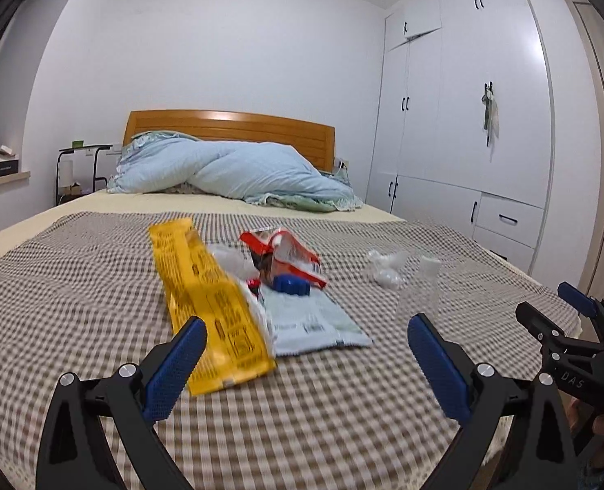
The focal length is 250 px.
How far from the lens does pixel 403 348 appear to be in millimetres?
272

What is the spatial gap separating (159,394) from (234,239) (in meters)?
0.55

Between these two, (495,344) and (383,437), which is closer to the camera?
(383,437)

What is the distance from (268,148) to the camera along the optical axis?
1254 mm

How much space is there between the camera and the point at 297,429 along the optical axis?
0.501 ft

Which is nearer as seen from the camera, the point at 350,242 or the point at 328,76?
the point at 350,242

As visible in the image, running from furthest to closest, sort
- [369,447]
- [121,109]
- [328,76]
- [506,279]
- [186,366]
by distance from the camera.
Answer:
[328,76], [121,109], [506,279], [369,447], [186,366]

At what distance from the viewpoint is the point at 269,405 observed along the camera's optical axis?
0.17m

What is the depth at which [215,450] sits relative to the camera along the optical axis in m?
0.12

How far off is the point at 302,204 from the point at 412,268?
0.68 metres

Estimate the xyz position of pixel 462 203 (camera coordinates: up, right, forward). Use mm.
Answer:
(259, 991, 1308)

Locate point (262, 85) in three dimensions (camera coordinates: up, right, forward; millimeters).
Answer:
(1352, -337, 1802)

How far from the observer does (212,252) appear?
332 millimetres

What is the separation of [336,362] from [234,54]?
2.33m

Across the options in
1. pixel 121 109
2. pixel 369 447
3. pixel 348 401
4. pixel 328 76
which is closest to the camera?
pixel 369 447

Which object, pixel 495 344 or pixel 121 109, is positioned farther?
pixel 121 109

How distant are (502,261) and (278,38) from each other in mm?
2356

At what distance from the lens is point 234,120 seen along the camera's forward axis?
1.77m

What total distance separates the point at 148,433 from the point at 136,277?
0.38 metres

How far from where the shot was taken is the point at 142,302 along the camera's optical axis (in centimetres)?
27.8

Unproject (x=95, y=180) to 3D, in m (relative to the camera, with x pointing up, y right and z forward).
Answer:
(0.460, -1.465, 1.293)

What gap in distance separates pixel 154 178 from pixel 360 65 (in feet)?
6.96

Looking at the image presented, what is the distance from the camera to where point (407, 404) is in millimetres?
180
